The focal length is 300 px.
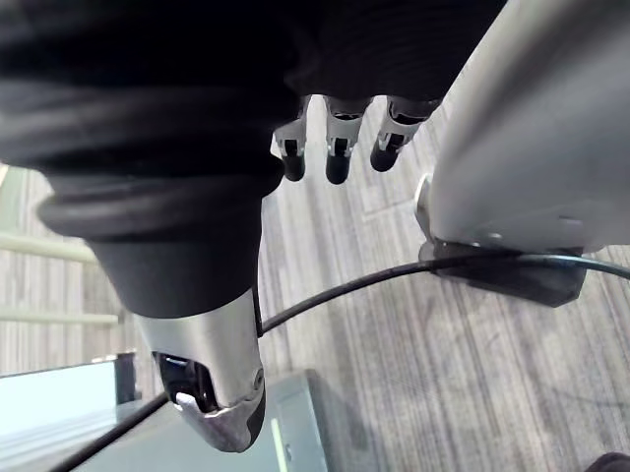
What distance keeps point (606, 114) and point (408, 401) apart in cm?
50.3

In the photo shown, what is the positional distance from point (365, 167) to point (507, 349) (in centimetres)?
40.2

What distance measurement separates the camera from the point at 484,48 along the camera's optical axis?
0.134 meters

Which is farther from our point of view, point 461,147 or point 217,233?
point 461,147

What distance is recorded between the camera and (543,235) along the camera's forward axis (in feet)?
0.747

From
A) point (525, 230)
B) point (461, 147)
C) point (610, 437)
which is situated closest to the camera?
point (461, 147)

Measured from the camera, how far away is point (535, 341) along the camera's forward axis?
441mm

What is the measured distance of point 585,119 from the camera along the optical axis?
116 millimetres

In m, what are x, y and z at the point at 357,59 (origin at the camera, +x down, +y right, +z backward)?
(-0.050, 0.014, -0.080)

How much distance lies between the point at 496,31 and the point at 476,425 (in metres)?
0.523

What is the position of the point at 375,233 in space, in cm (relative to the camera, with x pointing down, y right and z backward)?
(-2.6, 13.3, -57.8)

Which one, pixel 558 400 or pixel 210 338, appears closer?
pixel 210 338

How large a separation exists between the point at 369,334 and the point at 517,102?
0.473m

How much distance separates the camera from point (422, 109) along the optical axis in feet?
0.367

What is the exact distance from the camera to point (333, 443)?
541 mm

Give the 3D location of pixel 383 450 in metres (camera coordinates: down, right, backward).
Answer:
(0.345, 0.130, -0.504)

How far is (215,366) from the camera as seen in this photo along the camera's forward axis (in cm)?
8.4

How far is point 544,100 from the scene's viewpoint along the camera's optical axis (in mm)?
121

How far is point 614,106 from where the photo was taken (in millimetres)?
105

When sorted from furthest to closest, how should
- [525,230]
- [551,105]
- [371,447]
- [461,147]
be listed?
1. [371,447]
2. [525,230]
3. [461,147]
4. [551,105]

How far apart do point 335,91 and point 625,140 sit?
0.118 m

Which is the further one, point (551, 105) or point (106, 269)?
point (551, 105)

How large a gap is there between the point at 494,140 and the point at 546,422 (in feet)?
1.533
